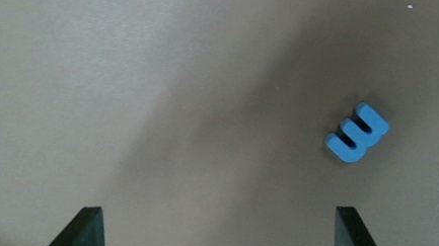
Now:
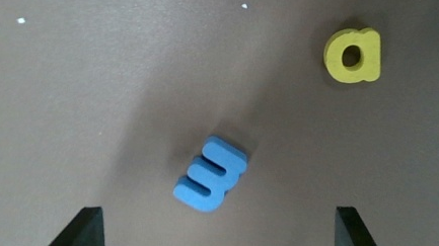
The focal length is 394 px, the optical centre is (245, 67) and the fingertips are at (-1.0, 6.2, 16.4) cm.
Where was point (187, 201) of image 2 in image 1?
[335, 151]
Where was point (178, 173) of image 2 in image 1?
[330, 129]
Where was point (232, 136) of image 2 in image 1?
[378, 104]
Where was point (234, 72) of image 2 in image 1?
[389, 55]
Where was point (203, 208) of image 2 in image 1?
[347, 158]
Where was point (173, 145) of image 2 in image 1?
[331, 105]
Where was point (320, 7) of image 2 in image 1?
out of view
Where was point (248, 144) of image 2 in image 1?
[389, 112]
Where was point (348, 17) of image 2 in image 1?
out of view
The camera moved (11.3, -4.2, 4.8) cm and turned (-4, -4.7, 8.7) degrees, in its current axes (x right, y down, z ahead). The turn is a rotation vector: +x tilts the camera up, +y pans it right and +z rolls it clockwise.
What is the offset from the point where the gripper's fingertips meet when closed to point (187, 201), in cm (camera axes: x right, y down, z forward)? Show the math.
Same point in image 1: (335, 151)
Lens distortion: small
Corrected for the turn = (335, 151) rotated by (4, 4.7, -8.7) degrees = (378, 107)
Shift in x = 378 - 187 = 191 px
Pixels from centre = 378 - 245 = 133 px
Depth = (focal length × move right - pixels from centre × move ahead) / shift = (394 × 11.3 - 133 × 4.8) / 191 = (4452.2 - 638.4) / 191 = 3813.8 / 191 = 20.0 cm
Right of the camera = (x - centre x) × depth / focal length = (187 - 245) × 20.0 / 394 = -2.9 cm
Down from the camera = (y - centre y) × depth / focal length = (201 - 67) × 20.0 / 394 = 6.8 cm
From the fingertips = (right, down, depth) - fingertips = (-2.9, 6.8, 20.0) - (-1.0, 6.2, 16.4) = (-1.9, 0.6, 3.6) cm
Between the fingers? no
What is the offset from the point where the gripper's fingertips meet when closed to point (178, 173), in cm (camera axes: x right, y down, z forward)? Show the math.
Same point in image 1: (330, 129)
Lens distortion: small
Corrected for the turn = (330, 129) rotated by (4, 4.7, -8.7) degrees = (370, 86)
Shift in x = 370 - 178 = 192 px
Pixels from centre = 370 - 245 = 125 px
Depth = (focal length × move right - pixels from centre × move ahead) / shift = (394 × 11.3 - 125 × 4.8) / 192 = (4452.2 - 600) / 192 = 3852.2 / 192 = 20.1 cm
Right of the camera = (x - centre x) × depth / focal length = (178 - 245) × 20.1 / 394 = -3.4 cm
Down from the camera = (y - centre y) × depth / focal length = (173 - 67) × 20.1 / 394 = 5.4 cm
From the fingertips = (right, down, depth) - fingertips = (-3.4, 5.4, 20.1) - (-1.0, 6.2, 16.4) = (-2.4, -0.8, 3.7) cm
Between the fingers? no
